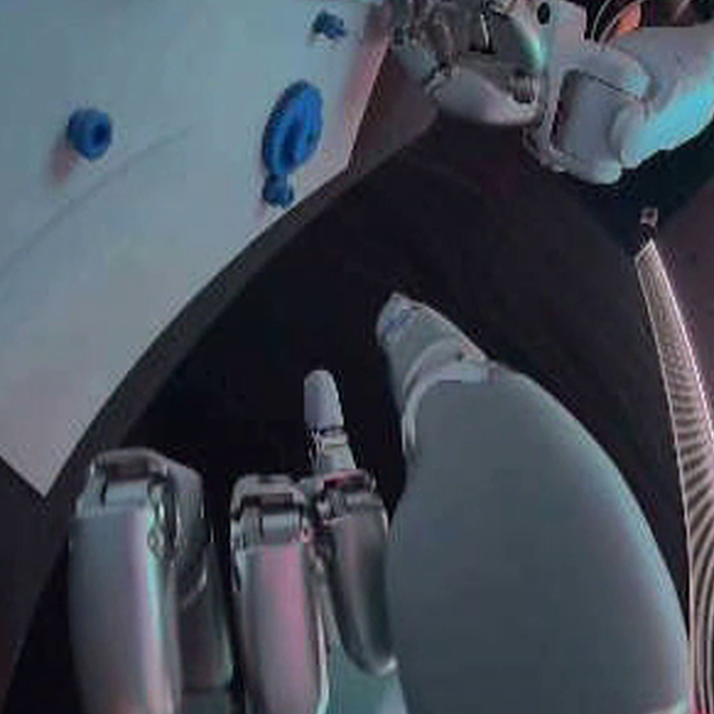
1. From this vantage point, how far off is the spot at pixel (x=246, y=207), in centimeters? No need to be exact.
About 25 centimeters from the camera.
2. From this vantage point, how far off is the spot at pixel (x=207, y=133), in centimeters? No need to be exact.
About 17 centimeters from the camera.
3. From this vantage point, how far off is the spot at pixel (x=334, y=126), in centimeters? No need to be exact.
About 31 centimeters from the camera.
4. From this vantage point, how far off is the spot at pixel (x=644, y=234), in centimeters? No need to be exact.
About 233 centimeters from the camera.
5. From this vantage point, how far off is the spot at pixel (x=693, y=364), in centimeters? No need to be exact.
About 150 centimeters from the camera.
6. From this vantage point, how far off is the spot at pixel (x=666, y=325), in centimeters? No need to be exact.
About 187 centimeters from the camera.
